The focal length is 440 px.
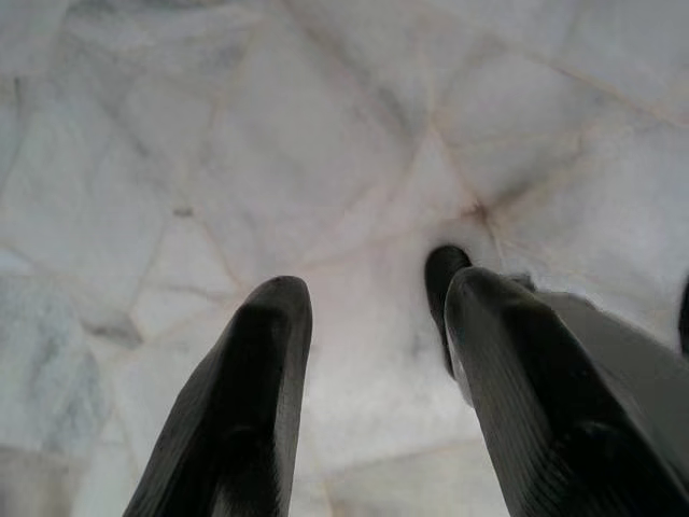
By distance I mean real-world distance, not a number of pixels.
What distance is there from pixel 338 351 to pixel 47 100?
0.700m

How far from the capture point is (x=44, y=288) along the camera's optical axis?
0.786 meters

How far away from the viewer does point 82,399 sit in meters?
0.768

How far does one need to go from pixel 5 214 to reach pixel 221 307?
48.2 centimetres

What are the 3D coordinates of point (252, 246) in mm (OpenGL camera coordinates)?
(-148, 18, -680)

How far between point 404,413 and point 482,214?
0.315 metres

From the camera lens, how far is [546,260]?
60.8 centimetres

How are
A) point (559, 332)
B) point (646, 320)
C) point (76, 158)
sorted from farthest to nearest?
point (76, 158) → point (646, 320) → point (559, 332)

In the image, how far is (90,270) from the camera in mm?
759

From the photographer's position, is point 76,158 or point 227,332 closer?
point 227,332

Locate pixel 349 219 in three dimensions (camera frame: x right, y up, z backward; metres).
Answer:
(0.002, 0.057, -0.651)

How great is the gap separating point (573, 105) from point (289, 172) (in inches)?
16.10

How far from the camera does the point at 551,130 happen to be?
0.596 m

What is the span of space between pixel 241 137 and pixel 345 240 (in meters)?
0.226

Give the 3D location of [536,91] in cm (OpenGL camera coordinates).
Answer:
(25.9, 22.8, -59.6)

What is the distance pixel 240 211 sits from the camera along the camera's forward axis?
680 millimetres

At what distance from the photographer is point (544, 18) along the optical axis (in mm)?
590

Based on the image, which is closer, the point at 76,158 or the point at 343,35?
the point at 343,35

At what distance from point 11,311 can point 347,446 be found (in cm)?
65.8

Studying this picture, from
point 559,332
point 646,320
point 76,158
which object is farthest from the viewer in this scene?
point 76,158

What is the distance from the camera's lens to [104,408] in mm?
760

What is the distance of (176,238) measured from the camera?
27.87 inches

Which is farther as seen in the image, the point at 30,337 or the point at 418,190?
the point at 30,337
